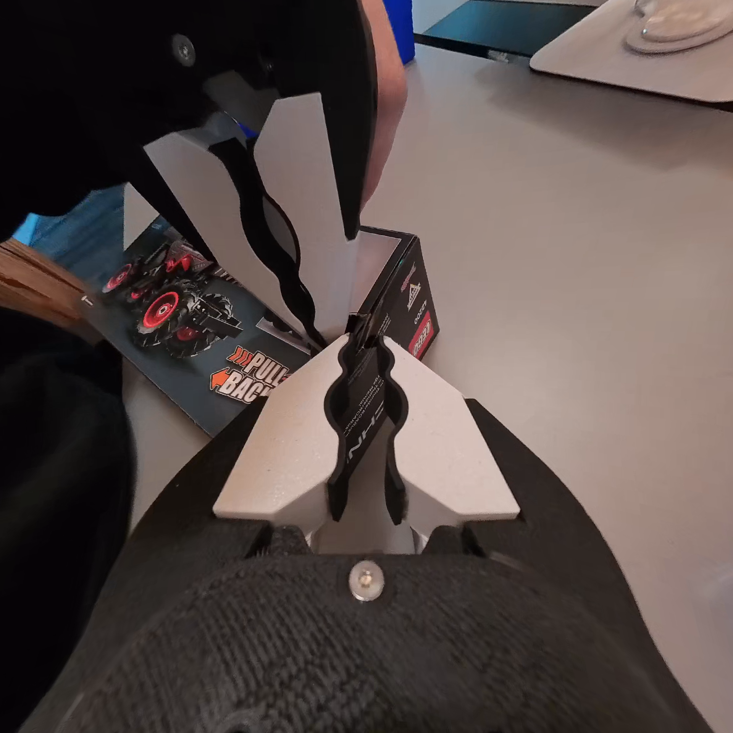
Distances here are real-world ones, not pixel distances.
The distance from the point at (422, 440) to the point at (67, 645) is 30.7 centimetres.
The camera sees the point at (65, 38) at a depth of 8.1 centimetres.
The distance between the lens and the point at (352, 540) is 18.7 centimetres.
The range from the camera to the point at (176, 368) is 17.9 centimetres.
In the real scene, the point at (385, 664) and the point at (176, 368) are separated by 18.2 centimetres, point to point.
The segment joining the point at (65, 38) and the point at (78, 572) has a length of 30.5 centimetres.
The point at (67, 645) is at a depth of 21.0 centimetres.
The point at (422, 440) appears at a camera distance of 8.0 centimetres.
